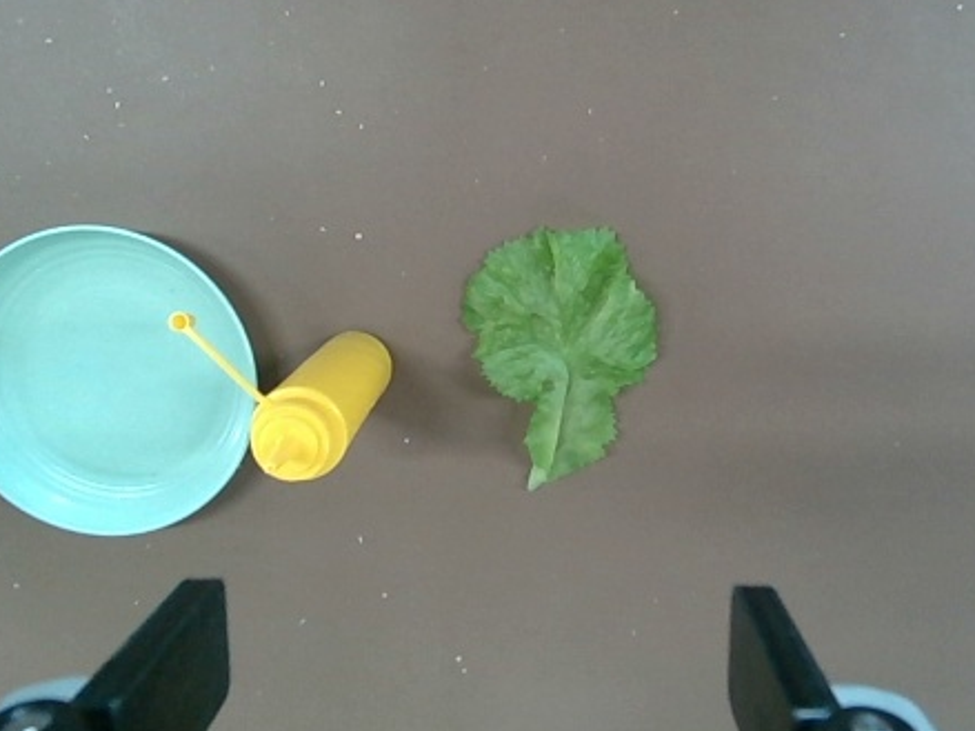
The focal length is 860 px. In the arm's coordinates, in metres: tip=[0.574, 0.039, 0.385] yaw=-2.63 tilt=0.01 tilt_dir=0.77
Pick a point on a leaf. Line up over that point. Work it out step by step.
Leaf: pixel (560, 316)
Spot straight below the gripper: (527, 316)
Offset right in the image ≈ 0.020 m
Offset up in the image ≈ -0.001 m
Image right, in the arm's axes = (cos(yaw), sin(yaw)) = (cos(-2.63), sin(-2.63)) = (-0.872, -0.490)
Image up, in the arm's axes = (-sin(yaw), cos(yaw)) = (0.490, -0.872)
Move = offset right * image right + offset up * image up = 0.020 * (-0.872, -0.490) + (-0.001) * (0.490, -0.872) = (-0.018, -0.009) m
New position = tip + move = (0.574, 0.039) + (-0.018, -0.009) = (0.556, 0.030) m
Length of the move = sqrt((-0.018)^2 + (-0.009)^2) = 0.02012 m
Lined up before moving (within 0.02 m)? 0.02012 >= 0.02, so no
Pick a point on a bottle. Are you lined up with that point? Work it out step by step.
Bottle: pixel (307, 421)
Spot straight below the gripper: (527, 316)
Offset right in the image ≈ -0.102 m
Offset up in the image ≈ -0.028 m
Image right, in the arm's axes = (cos(yaw), sin(yaw)) = (cos(-2.63), sin(-2.63)) = (-0.872, -0.490)
Image up, in the arm's axes = (-sin(yaw), cos(yaw)) = (0.490, -0.872)
Move = offset right * image right + offset up * image up = -0.102 * (-0.872, -0.490) + (-0.028) * (0.490, -0.872) = (0.075, 0.074) m
New position = tip + move = (0.574, 0.039) + (0.075, 0.074) = (0.649, 0.113) m
Length of the move = sqrt(0.075^2 + 0.074^2) = 0.105 m
Lined up (within 0.02 m)? 0.105 >= 0.02, so no
